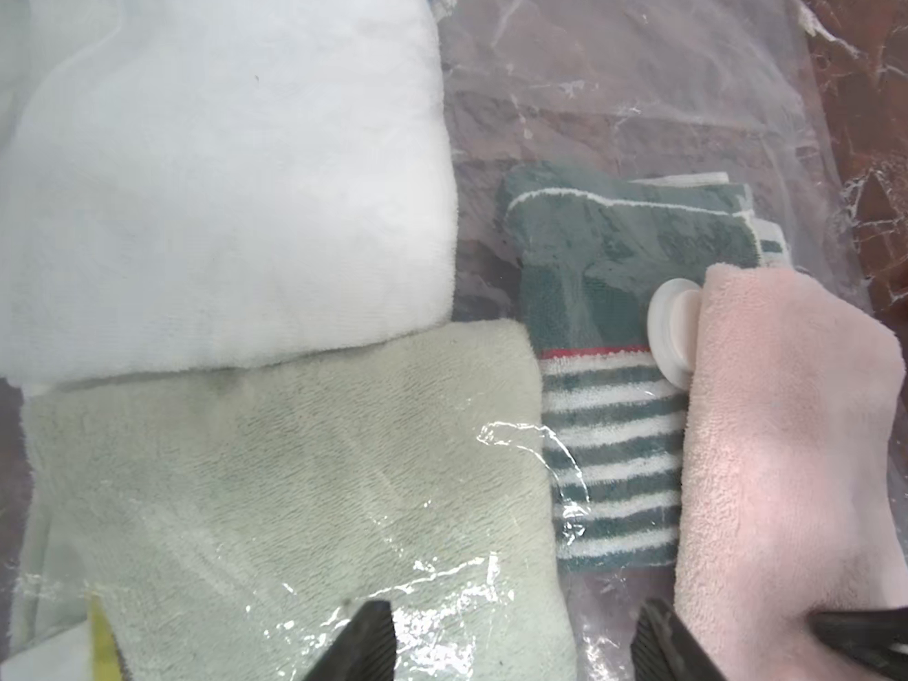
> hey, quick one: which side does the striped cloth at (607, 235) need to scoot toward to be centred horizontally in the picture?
left
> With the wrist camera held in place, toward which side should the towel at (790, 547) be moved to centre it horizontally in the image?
left
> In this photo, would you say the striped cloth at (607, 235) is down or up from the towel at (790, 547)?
up
